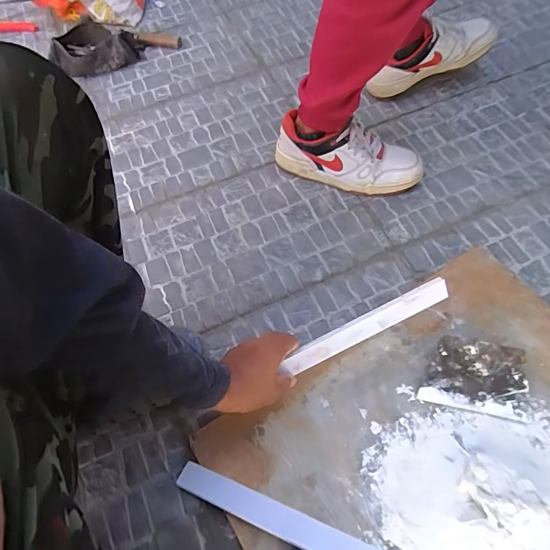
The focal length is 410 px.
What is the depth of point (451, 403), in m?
0.585
